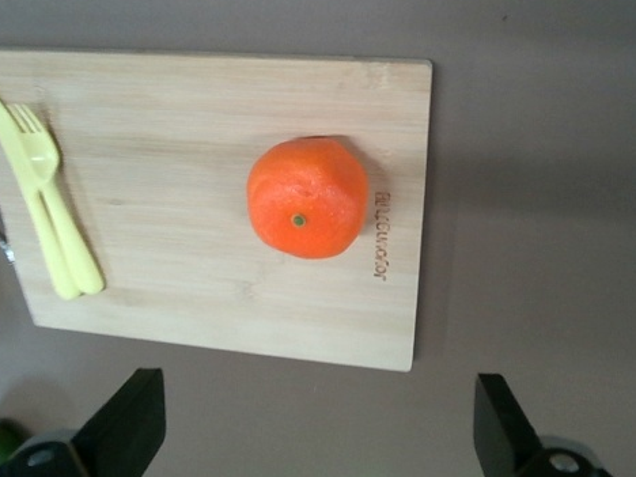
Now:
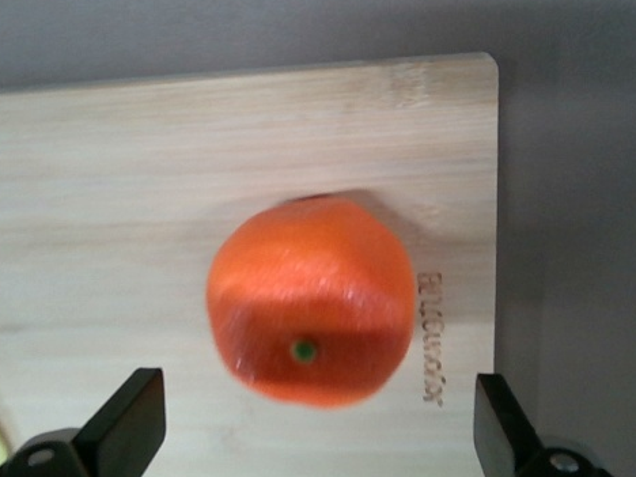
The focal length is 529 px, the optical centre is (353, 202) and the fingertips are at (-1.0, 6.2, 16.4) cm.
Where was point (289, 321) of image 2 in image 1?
[292, 204]
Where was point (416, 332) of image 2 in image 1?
[371, 228]
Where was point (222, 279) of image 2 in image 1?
[256, 177]
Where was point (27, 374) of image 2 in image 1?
[123, 233]
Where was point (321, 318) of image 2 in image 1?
[310, 204]
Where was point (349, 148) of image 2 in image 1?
[339, 109]
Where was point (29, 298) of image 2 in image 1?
[130, 183]
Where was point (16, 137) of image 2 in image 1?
[137, 81]
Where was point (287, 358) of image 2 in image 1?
[289, 223]
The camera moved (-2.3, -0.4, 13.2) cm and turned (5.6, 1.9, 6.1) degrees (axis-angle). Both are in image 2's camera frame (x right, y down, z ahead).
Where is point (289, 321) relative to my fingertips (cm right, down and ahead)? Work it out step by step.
Match in image 1: (292, 204)
Lens distortion: small
Without the rotation = (292, 204) rotated by (-5.6, -1.9, -6.1) degrees = (277, 263)
Parallax in y = 263 - 321 = -58 px
Pixels from centre = 263 - 202 = 61 px
Depth = (focal length * move down - pixels from centre * move ahead) / parallax = (529 * (-0.4) - 61 * 13.2) / (-58) = (-211.6 - 805.2) / (-58) = -1016.8 / (-58) = 17.5 cm
Right of the camera = (x - centre x) * depth / focal length = (289 - 353) * 17.5 / 529 = -2.1 cm
Down from the camera = (y - centre y) * depth / focal length = (321 - 202) * 17.5 / 529 = 3.9 cm
From the fingertips = (right, down, depth) - fingertips = (-2.1, 3.9, 17.5) - (-1.0, 6.2, 16.4) = (-1.1, -2.3, 1.1) cm
If I closed now, would that point be between the fingertips? no
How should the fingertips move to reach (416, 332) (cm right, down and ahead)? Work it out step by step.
Match in image 1: (371, 228)
Lens distortion: small
Without the rotation = (371, 228) rotated by (-5.6, -1.9, -6.1) degrees = (359, 279)
Parallax in x = 359 - 416 = -57 px
Pixels from centre = 359 - 353 = 6 px
Depth = (focal length * move right - pixels from centre * move ahead) / parallax = (529 * (-2.3) - 6 * 13.2) / (-57) = (-1216.7 - 79.2) / (-57) = -1295.9 / (-57) = 22.7 cm
Right of the camera = (x - centre x) * depth / focal length = (416 - 353) * 22.7 / 529 = 2.7 cm
Down from the camera = (y - centre y) * depth / focal length = (332 - 202) * 22.7 / 529 = 5.6 cm
From the fingertips = (right, down, depth) - fingertips = (2.7, 5.6, 22.7) - (-1.0, 6.2, 16.4) = (3.7, -0.6, 6.3) cm
If I closed now, would that point be between the fingertips? no
